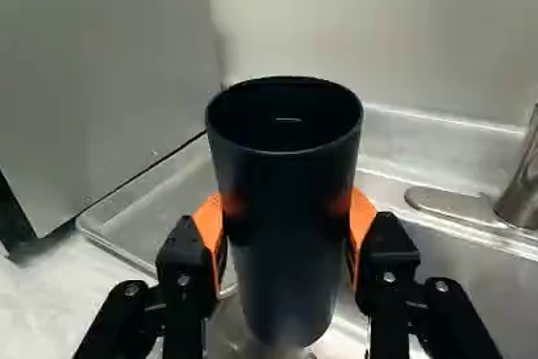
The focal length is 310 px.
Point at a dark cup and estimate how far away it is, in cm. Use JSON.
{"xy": [284, 133], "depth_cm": 15.8}
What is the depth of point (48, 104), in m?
0.321
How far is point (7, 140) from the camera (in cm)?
29.5
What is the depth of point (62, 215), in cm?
36.2
